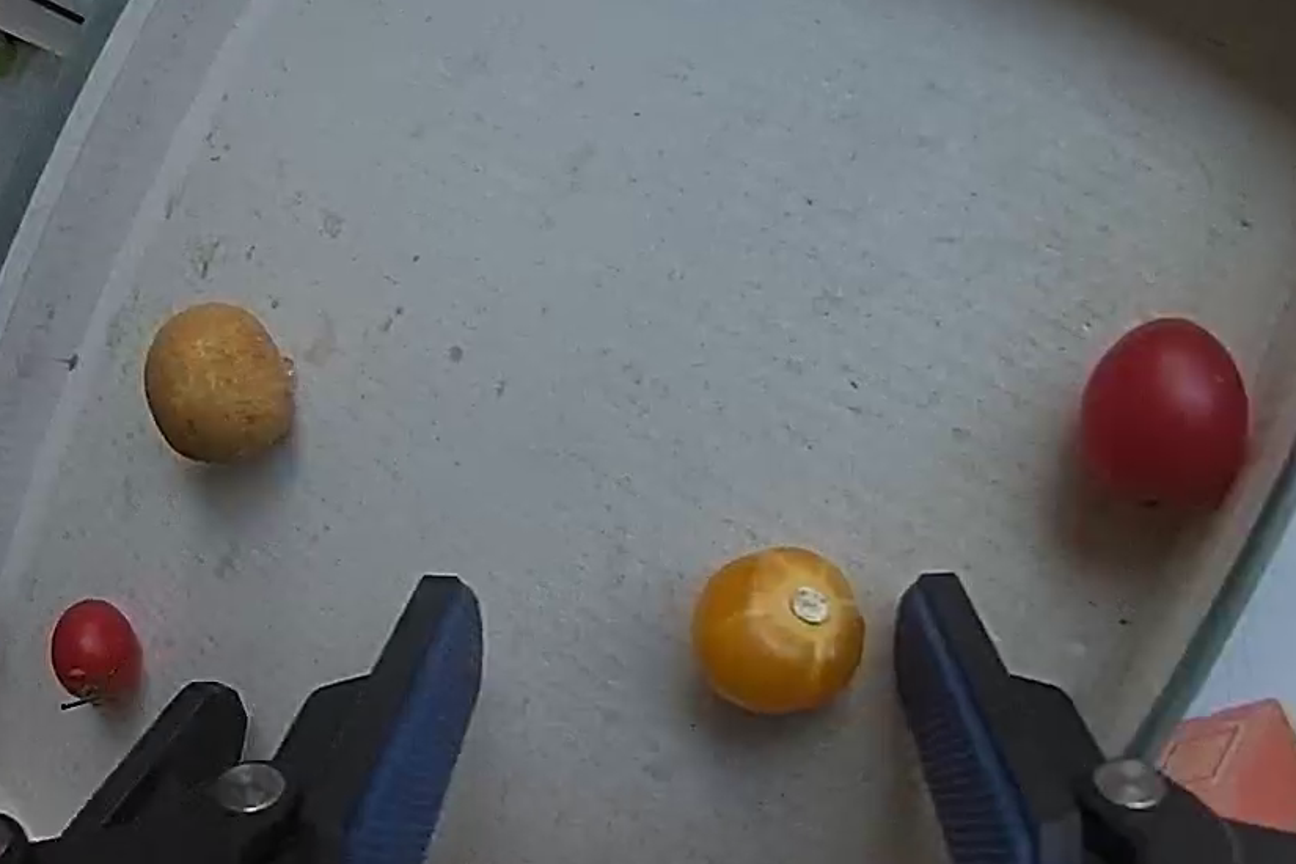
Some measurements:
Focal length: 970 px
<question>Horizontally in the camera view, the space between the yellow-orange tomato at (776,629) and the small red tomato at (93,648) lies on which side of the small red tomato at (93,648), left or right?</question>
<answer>right</answer>
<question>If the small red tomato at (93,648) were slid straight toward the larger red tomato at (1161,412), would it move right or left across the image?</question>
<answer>right</answer>
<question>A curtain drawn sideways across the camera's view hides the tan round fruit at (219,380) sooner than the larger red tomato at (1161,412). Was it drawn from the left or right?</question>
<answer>left</answer>
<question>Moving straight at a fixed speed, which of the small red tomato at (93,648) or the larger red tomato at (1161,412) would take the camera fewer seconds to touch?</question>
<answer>the larger red tomato</answer>
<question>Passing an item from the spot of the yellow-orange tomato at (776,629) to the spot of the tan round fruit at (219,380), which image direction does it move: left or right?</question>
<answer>left</answer>
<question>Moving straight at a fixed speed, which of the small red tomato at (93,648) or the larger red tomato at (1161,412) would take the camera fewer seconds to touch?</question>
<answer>the larger red tomato</answer>
